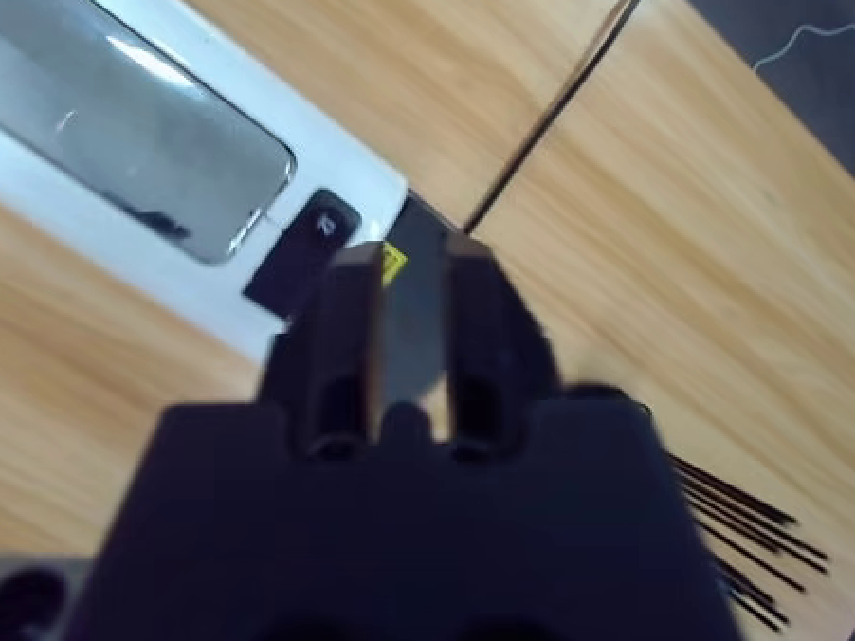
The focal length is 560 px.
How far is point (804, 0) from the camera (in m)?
1.40
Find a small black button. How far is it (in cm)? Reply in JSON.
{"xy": [317, 234], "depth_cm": 19.6}
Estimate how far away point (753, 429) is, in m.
0.52
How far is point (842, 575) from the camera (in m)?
0.56
